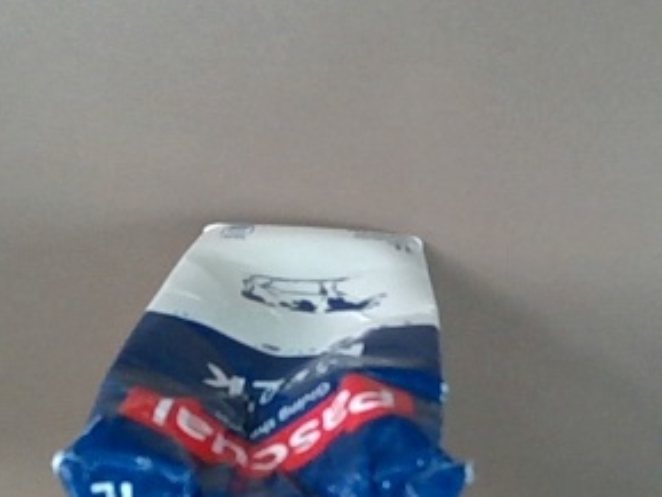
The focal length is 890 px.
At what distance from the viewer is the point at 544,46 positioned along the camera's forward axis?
0.978ft

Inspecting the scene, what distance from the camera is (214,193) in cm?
31.2

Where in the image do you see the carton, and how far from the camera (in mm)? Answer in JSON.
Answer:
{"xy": [280, 438], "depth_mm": 143}

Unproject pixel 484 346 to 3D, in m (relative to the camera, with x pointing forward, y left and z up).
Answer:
(0.315, -0.055, -0.036)

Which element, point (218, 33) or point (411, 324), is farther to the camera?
point (218, 33)

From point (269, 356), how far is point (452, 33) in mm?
159

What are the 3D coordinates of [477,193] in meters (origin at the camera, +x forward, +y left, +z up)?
(0.307, -0.050, 0.018)

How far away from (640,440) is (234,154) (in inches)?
7.04

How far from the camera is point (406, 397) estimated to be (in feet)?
0.489

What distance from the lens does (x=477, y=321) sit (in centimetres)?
31.4

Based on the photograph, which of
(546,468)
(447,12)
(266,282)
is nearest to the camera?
(266,282)

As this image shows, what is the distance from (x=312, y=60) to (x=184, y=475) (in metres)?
0.202

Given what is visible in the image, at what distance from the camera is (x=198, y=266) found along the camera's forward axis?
9.27 inches

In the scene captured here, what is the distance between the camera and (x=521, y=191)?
30.6cm

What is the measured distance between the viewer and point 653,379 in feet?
1.028

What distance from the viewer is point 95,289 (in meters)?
0.320

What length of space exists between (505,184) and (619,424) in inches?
3.86

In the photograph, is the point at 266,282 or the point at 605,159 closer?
the point at 266,282
